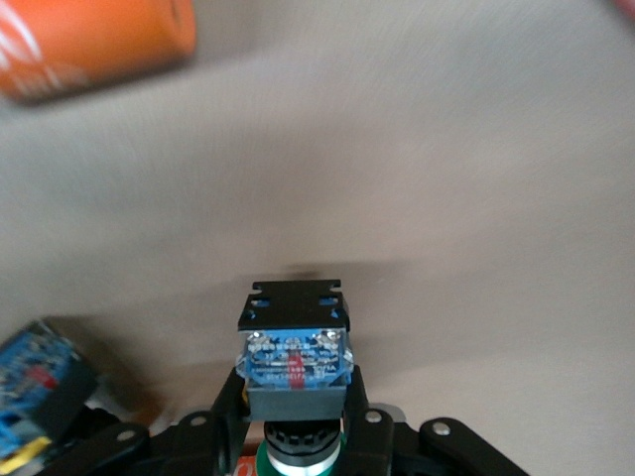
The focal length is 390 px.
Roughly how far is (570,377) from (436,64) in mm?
155

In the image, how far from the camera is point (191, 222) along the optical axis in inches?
5.75

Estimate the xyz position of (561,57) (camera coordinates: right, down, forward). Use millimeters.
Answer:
(79, -61, 126)

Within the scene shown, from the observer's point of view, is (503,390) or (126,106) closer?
(126,106)

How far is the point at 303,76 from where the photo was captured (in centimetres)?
12.7

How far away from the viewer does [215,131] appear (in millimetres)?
133

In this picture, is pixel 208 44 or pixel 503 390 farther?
pixel 503 390

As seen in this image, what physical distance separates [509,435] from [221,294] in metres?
0.16

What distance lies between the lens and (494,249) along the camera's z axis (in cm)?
15.3

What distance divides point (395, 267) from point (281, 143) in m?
0.07

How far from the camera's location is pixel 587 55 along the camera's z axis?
12.6cm

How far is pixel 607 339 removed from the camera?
0.561 ft

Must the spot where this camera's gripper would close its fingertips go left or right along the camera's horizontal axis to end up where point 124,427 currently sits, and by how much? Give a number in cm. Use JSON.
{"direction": "left", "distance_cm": 4.6}

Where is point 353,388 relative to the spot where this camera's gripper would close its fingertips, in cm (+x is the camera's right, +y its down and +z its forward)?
(2.2, -1.0, -2.7)

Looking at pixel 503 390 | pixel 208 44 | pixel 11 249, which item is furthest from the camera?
pixel 503 390

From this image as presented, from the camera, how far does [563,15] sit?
121mm

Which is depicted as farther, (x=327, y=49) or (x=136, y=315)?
(x=136, y=315)

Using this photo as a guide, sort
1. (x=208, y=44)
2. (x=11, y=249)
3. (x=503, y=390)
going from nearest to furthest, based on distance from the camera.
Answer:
(x=208, y=44) < (x=11, y=249) < (x=503, y=390)

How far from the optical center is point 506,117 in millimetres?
133

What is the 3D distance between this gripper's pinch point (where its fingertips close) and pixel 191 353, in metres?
0.05

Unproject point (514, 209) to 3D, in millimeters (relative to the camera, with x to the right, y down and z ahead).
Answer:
(74, -13, 146)

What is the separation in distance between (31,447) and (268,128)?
0.15 m

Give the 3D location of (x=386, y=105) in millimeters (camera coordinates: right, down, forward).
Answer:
(22, -47, 131)

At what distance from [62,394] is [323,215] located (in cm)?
12.8

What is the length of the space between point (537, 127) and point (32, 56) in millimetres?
152

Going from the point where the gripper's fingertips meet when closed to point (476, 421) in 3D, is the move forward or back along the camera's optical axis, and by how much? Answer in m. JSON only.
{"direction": "forward", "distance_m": 0.025}

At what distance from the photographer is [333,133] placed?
134mm
